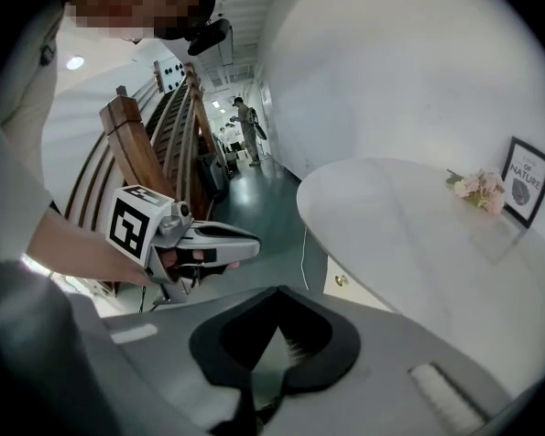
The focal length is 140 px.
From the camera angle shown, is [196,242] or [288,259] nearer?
[196,242]

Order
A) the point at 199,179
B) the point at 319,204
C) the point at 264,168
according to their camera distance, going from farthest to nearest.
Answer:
the point at 264,168, the point at 199,179, the point at 319,204

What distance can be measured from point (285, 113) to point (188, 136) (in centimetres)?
134.8

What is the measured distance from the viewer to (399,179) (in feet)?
0.898

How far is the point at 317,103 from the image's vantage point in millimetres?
949

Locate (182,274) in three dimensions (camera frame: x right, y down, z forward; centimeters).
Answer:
(-12.7, 7.9, 17.0)

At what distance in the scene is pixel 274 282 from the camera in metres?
0.993

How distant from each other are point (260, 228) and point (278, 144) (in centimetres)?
200.5

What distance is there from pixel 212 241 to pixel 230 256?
1.12 inches

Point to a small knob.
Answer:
(339, 280)

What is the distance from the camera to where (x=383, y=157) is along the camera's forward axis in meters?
0.567

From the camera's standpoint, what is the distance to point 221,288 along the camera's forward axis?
40.64 inches

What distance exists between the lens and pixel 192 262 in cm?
15.8

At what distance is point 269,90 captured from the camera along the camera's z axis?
6.557ft

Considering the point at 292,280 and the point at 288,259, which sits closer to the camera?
the point at 292,280

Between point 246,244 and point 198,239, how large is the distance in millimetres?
60

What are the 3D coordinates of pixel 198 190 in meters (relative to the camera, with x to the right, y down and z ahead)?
(-0.911, -0.330, 1.576)

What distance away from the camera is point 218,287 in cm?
104.7
